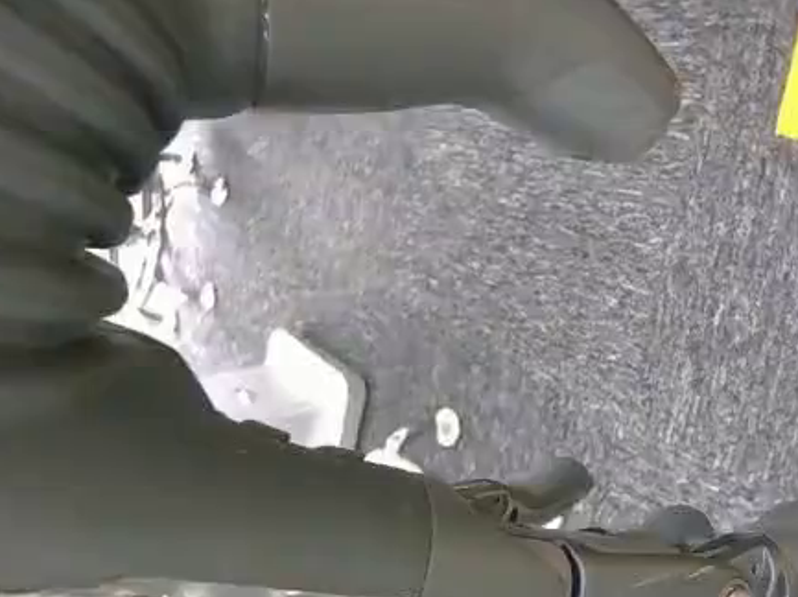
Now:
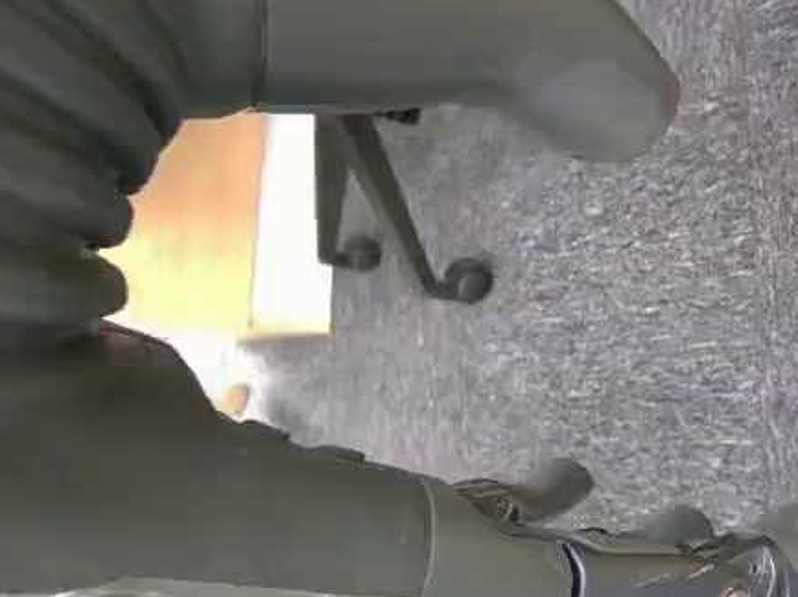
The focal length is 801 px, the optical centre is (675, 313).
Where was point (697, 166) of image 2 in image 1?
[666, 17]
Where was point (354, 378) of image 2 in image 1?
[299, 123]
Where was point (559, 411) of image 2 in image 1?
[486, 214]
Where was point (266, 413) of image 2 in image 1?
[206, 131]
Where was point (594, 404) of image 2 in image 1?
[519, 217]
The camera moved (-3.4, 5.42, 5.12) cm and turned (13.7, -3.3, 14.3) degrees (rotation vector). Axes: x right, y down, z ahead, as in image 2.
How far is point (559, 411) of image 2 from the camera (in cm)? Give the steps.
Same point in image 1: (486, 214)
Lens distortion: small
Without the rotation = (486, 214) rotated by (-13.7, 3.3, -14.3) degrees = (538, 448)
Disparity in y = 448 - 411 = 37 px
Pixels from centre = 448 - 313 = 135 px
Depth = (focal length × move down - pixels from centre × move ahead) / disparity = (801 × 5.42 - 135 × 5.12) / 37 = (4341.42 - 691.2) / 37 = 3650.22 / 37 = 98.7 cm
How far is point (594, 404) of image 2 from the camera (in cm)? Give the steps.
Same point in image 1: (519, 217)
Lens distortion: small
Without the rotation = (519, 217) rotated by (-13.7, 3.3, -14.3) degrees = (571, 443)
Disparity in y = 443 - 404 = 39 px
Pixels from centre = 443 - 313 = 130 px
Depth = (focal length × move down - pixels from centre × move ahead) / disparity = (801 × 5.42 - 130 × 5.12) / 39 = (4341.42 - 665.6) / 39 = 3675.82 / 39 = 94.3 cm
